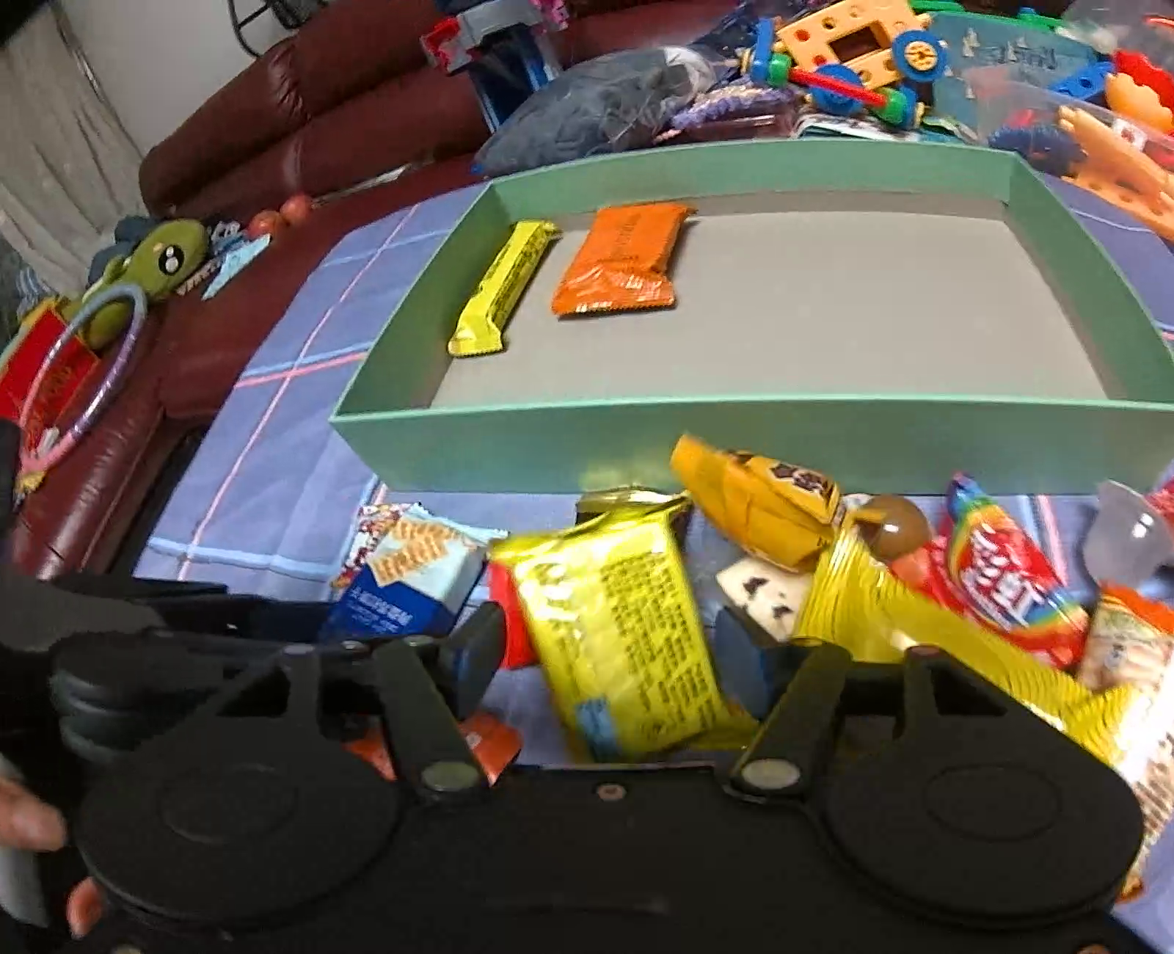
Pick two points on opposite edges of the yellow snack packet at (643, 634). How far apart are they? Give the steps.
True span ≈ 5.0 cm
Edges: (540, 664), (700, 619)
Apparent span = √((700 − 540)² + (664 − 619)²) = 166 px
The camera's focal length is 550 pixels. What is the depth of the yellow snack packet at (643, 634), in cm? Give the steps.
Distance from the camera = focal length × true span / apparent span = 550 × 5.0 / 166 = 16.6 cm
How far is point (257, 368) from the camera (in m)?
0.419
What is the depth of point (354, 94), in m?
0.915
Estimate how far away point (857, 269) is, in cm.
28.1
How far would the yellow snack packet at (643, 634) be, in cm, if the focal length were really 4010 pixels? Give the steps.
Distance from the camera = focal length × true span / apparent span = 4010 × 5.0 / 166 = 120.8 cm
